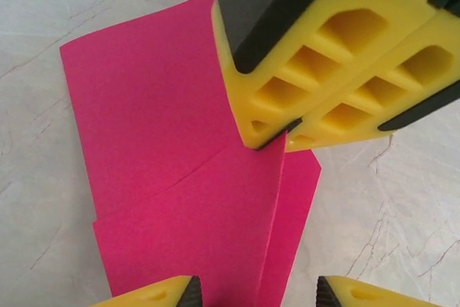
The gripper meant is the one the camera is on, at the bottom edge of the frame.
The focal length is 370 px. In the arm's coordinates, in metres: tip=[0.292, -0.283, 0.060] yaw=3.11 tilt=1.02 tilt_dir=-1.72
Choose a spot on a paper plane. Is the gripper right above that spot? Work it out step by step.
Paper plane: at (164, 147)
Going straight down, the gripper lands at: (252, 302)
Offset right in the picture ~ -0.032 m
Offset up in the picture ~ 0.065 m
Picture right, in the arm's axes = (cos(yaw), sin(yaw)) = (cos(3.11), sin(3.11)) = (-1.000, 0.032)
Picture up, in the arm's axes = (-sin(yaw), cos(yaw)) = (-0.032, -1.000)
Move = offset right * picture right + offset up * picture up = -0.032 * (-1.000, 0.032) + 0.065 * (-0.032, -1.000) = (0.030, -0.066) m
New position = tip + move = (0.292, -0.283) + (0.030, -0.066) = (0.322, -0.349) m
Distance to move = sqrt(0.030**2 + (-0.066)**2) = 0.072 m
Lined up (within 0.02 m)? 0.072 >= 0.02, so no
